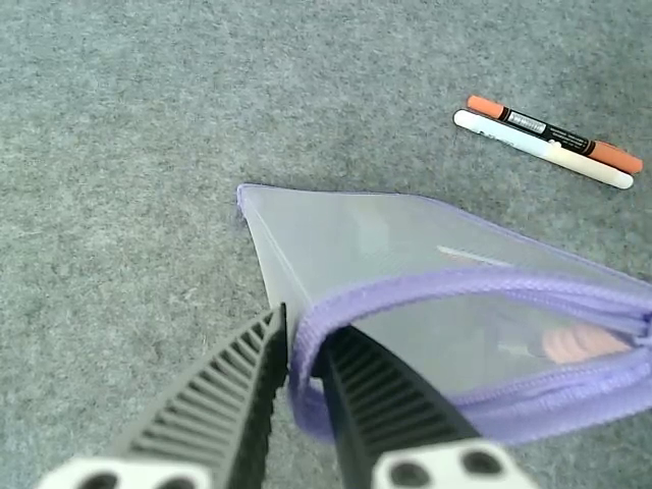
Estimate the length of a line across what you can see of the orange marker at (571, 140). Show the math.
Physical span ≈ 14.4 cm
Edge pixels: (467, 100), (642, 167)
Span in the image = √((642 − 467)² + (167 − 100)²) = 187 px
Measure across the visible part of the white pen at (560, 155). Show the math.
Physical span ≈ 14.4 cm
Edge pixels: (455, 114), (632, 183)
Span in the image = √((632 − 455)² + (183 − 114)²) = 190 px
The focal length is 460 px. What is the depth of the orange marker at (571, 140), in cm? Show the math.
Depth = focal length × physical span / span in the image = 460 × 14.4 / 187 = 35.4 cm
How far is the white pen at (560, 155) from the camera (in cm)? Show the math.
Depth = focal length × physical span / span in the image = 460 × 14.4 / 190 = 34.9 cm
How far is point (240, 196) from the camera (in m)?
0.304
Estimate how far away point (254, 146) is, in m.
0.315
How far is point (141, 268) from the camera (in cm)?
28.5
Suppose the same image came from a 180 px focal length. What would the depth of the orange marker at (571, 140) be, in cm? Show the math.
Depth = focal length × physical span / span in the image = 180 × 14.4 / 187 = 13.9 cm
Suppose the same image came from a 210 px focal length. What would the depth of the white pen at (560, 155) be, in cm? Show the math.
Depth = focal length × physical span / span in the image = 210 × 14.4 / 190 = 15.9 cm
